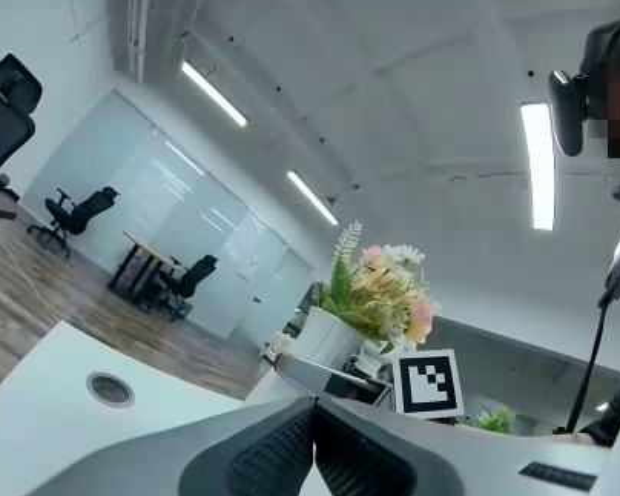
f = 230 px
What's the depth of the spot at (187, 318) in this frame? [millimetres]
3902 mm
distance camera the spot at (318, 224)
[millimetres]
5635 mm
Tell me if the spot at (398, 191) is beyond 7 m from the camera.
nope
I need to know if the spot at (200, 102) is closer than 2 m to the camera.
nope
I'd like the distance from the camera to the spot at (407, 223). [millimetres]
4490 mm
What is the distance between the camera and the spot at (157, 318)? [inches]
112.4 in
